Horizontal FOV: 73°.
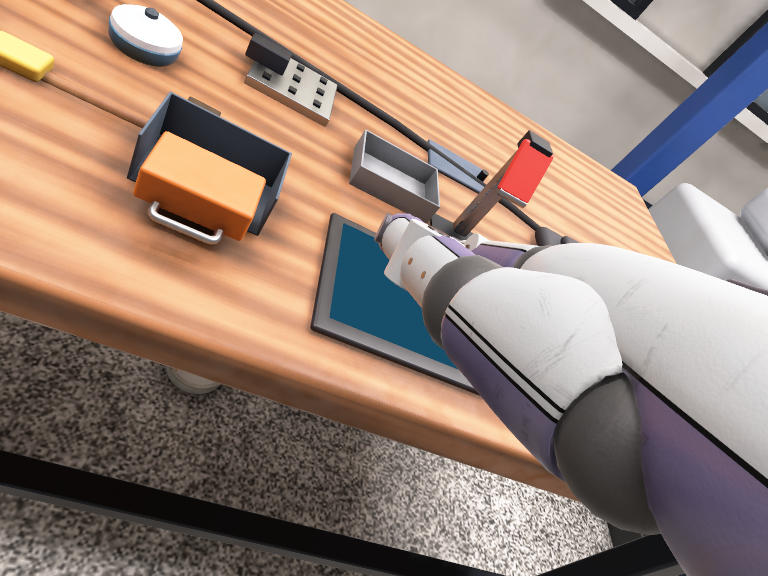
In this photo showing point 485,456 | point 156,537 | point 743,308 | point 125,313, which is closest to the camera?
point 743,308

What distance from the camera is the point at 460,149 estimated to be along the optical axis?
0.998 metres

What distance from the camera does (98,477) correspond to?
0.852 metres

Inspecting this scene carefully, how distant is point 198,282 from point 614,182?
1232 mm

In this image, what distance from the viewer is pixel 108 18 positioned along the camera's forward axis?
669mm

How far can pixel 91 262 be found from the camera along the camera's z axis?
17.55 inches

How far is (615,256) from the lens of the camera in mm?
104

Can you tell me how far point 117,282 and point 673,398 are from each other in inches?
18.28

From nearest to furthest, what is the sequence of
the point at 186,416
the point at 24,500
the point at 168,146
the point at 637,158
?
the point at 168,146
the point at 24,500
the point at 186,416
the point at 637,158

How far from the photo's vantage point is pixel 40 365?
1.120 meters

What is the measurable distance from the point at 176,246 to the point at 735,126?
155.79 inches

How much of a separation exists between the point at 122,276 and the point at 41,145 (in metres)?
0.163

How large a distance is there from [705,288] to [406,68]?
44.50 inches

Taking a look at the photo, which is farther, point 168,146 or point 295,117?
point 295,117

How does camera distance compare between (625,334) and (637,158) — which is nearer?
(625,334)

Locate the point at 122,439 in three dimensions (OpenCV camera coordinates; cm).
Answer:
(-55.8, 32.3, 111.6)

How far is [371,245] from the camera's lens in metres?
0.643

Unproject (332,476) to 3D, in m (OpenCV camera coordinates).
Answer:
(-0.130, 0.476, 1.319)

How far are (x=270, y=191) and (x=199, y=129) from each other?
0.333 ft

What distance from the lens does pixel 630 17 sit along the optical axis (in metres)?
2.846

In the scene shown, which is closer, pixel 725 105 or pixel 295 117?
pixel 295 117

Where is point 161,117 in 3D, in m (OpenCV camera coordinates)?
(-0.234, -0.179, 0.549)

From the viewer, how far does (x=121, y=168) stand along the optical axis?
0.527m
